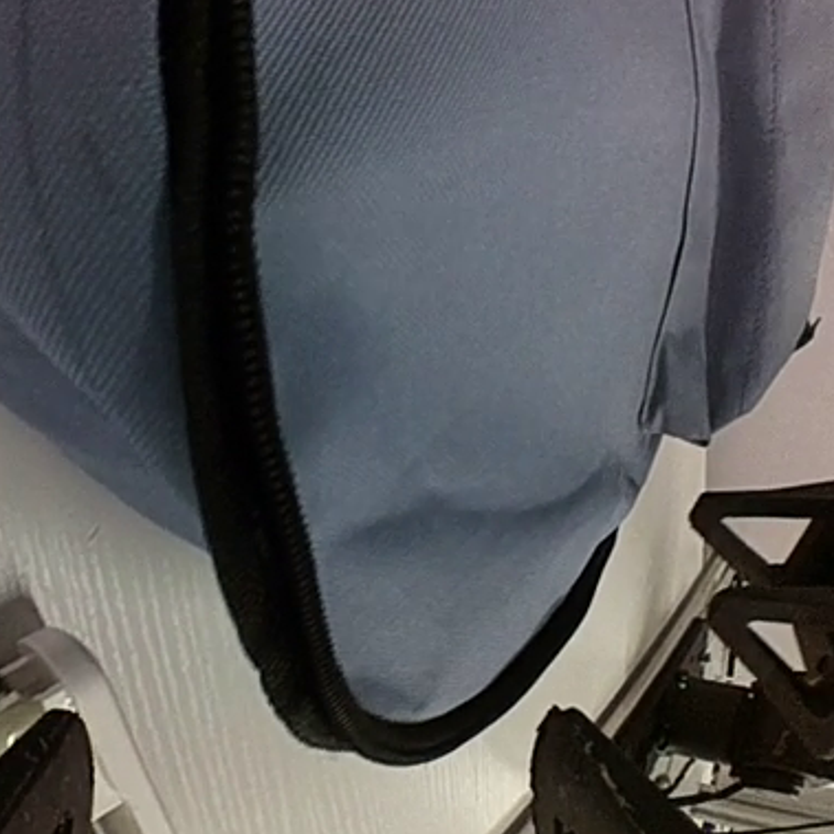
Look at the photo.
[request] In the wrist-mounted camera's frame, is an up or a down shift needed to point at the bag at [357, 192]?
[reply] up
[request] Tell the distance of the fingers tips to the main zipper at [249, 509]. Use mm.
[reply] about 35 mm
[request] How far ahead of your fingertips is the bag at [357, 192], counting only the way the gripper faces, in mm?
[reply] about 42 mm
